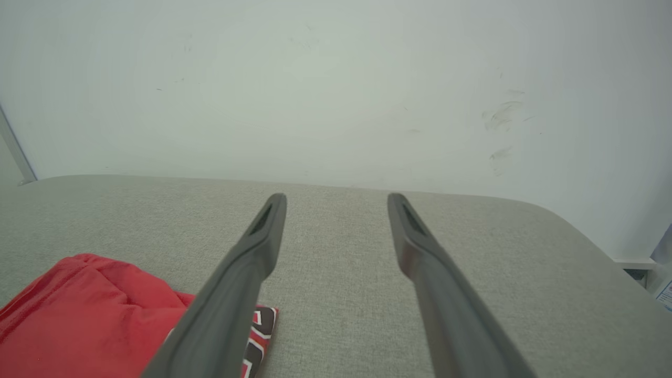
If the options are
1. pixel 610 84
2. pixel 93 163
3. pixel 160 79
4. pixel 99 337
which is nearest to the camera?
pixel 99 337

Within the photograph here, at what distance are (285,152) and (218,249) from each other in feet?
1.343

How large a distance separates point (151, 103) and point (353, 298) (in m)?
0.739

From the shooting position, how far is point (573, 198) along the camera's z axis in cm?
64.2

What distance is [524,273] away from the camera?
28.1 centimetres

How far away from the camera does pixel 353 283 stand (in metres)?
0.261

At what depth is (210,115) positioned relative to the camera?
0.664m

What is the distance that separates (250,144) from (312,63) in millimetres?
262

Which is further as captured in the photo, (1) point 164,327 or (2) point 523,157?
(2) point 523,157

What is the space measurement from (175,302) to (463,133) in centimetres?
63.1

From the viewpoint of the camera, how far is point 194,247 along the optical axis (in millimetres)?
310

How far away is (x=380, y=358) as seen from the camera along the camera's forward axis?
0.648 ft

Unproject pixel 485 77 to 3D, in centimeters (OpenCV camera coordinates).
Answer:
(32.9, -23.6, 55.0)

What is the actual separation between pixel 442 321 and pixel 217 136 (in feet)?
2.396

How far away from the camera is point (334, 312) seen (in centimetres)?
23.2

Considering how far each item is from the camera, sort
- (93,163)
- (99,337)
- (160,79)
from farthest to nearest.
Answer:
(93,163) > (160,79) > (99,337)

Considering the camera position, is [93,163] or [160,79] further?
[93,163]

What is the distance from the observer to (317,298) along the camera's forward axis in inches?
9.61

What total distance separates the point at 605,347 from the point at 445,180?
1.587 feet

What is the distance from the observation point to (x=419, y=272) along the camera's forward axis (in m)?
0.078

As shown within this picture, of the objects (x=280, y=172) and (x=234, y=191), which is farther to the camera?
(x=280, y=172)

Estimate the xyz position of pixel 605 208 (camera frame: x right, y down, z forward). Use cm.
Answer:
(71.4, 6.0, 64.4)

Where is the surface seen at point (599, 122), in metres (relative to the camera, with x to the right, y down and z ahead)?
(0.604, -0.145, 0.556)
